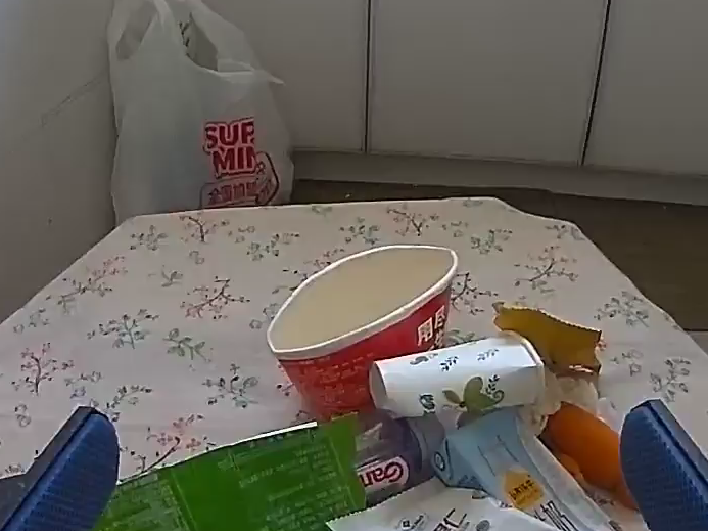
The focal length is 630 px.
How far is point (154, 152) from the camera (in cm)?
91.5
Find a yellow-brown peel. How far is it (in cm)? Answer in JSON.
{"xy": [551, 336], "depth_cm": 34.8}
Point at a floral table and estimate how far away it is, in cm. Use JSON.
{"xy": [137, 341], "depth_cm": 46.1}
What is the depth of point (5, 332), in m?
0.464
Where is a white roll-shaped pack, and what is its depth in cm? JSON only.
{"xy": [459, 387], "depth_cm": 31.5}
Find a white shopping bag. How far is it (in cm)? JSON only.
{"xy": [188, 105], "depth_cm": 89.7}
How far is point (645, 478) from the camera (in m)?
0.096
